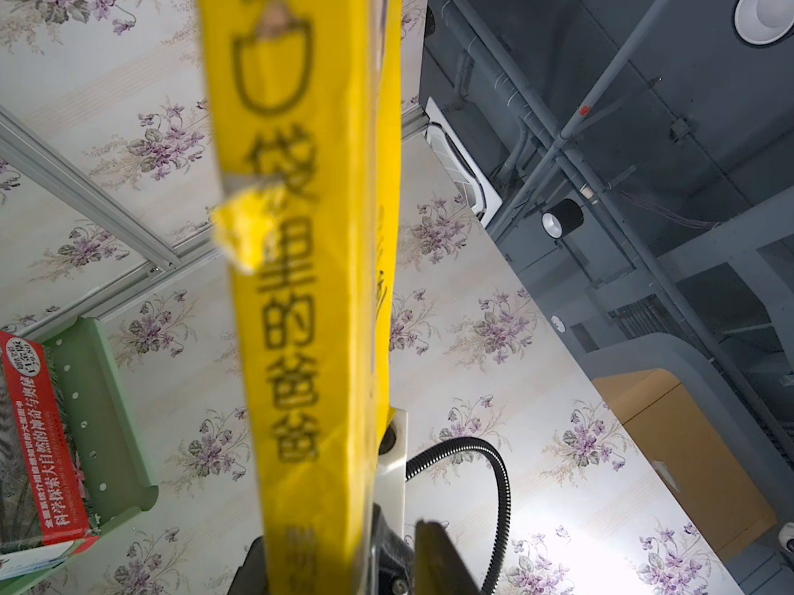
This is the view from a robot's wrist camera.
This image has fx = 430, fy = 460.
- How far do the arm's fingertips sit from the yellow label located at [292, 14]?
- 9.4 cm.
